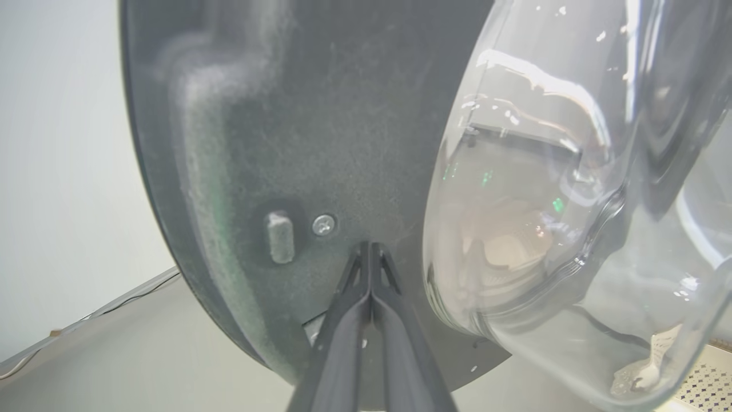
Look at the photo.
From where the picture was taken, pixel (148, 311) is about 62.3 centimeters away.
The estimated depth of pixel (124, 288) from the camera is 62.3 centimeters.
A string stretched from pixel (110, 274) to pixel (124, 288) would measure 5.6 centimeters.
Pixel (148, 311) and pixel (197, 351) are 19.0 centimeters apart.
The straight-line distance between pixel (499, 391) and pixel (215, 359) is 51.7 centimeters.
